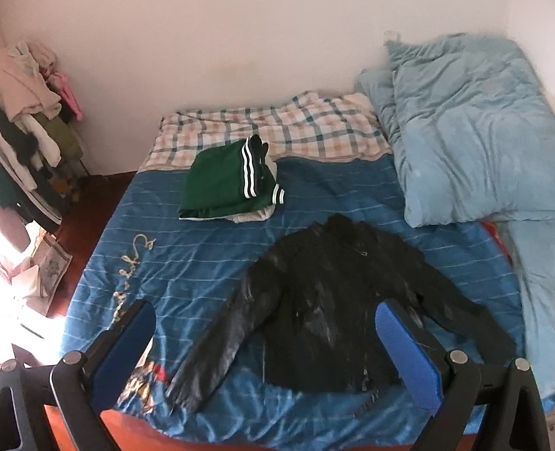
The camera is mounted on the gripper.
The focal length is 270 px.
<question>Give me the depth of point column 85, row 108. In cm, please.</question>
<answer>Depth: 136.1 cm.</answer>
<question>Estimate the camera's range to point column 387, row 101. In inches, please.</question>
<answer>Maybe 44.1 in.</answer>
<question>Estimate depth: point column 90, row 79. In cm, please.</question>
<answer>I'd estimate 119.5 cm.</answer>
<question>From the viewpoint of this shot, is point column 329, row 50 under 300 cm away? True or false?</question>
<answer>true</answer>
